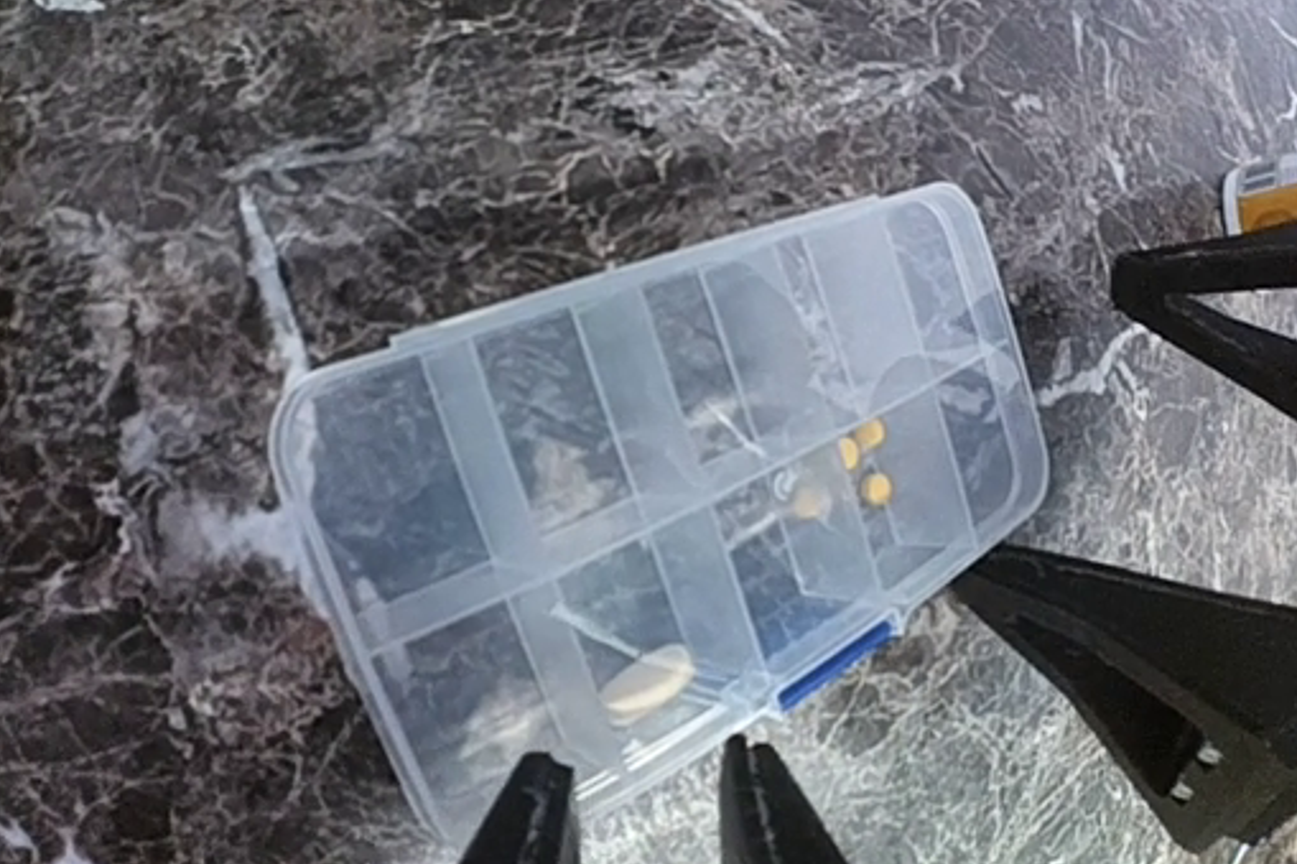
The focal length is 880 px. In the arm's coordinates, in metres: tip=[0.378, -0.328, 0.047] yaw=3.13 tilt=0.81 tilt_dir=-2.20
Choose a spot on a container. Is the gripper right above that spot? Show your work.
Container: at (615, 508)
Spot straight below the gripper: (542, 730)
Gap right in the image ≈ 0.013 m
Gap up in the image ≈ 0.033 m
Image right, in the arm's axes = (cos(yaw), sin(yaw)) = (cos(3.13), sin(3.13)) = (-1.000, 0.012)
Image up, in the arm's axes = (-sin(yaw), cos(yaw)) = (-0.012, -1.000)
Move = gap right · image right + gap up · image up = 0.013 · (-1.000, 0.012) + 0.033 · (-0.012, -1.000) = (-0.013, -0.033) m
Goal = tip + move = (0.378, -0.328) + (-0.013, -0.033) = (0.365, -0.361) m
Distance to move = √((-0.013)² + (-0.033)²) = 0.035 m
Lined up (within 0.02 m)? 0.035 ≥ 0.02, so no
